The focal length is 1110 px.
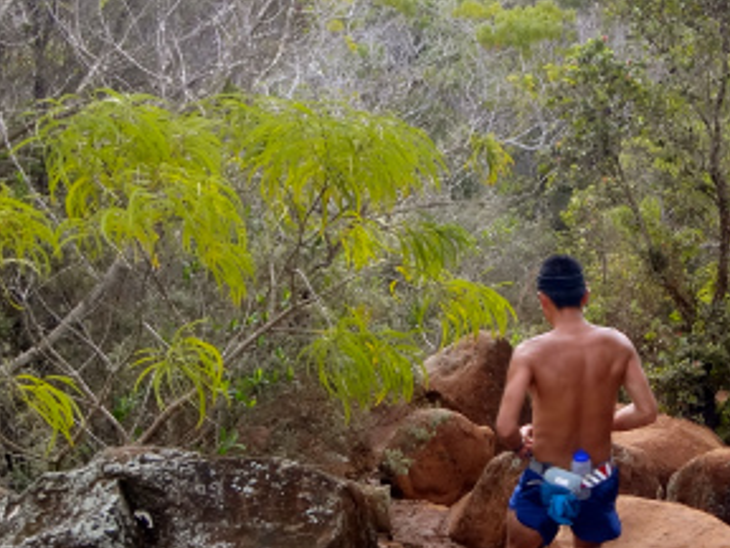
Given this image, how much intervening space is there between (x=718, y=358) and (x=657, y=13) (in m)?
3.90

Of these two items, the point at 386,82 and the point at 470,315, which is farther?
the point at 386,82

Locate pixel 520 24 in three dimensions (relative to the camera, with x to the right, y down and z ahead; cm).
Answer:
(280, -444, 1976)

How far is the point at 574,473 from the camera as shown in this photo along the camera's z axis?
4604 mm

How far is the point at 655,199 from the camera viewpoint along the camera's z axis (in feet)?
39.8

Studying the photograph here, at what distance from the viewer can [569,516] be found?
183 inches

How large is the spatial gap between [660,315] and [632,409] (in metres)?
8.55

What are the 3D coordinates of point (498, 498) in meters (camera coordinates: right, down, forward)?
(0.98, 1.64, 8.09)

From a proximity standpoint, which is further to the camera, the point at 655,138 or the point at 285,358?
the point at 655,138

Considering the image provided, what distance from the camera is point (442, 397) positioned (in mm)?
10936

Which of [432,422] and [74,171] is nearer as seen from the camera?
[74,171]

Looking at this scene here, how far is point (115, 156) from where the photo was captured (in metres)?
4.22

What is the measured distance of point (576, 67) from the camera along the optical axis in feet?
38.2

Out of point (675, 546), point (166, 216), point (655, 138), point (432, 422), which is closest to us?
point (166, 216)

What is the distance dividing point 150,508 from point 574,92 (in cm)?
891

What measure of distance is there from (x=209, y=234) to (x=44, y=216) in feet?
2.60

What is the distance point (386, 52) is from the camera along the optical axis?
1490cm

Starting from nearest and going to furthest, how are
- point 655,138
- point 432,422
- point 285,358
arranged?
1. point 285,358
2. point 432,422
3. point 655,138

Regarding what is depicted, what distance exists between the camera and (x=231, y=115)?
4.62m

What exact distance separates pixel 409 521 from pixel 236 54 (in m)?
3.78

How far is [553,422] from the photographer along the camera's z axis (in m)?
4.62

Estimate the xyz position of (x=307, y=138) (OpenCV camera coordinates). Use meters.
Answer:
(-0.18, -0.48, 4.06)

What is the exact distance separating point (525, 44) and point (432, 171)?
16.0m
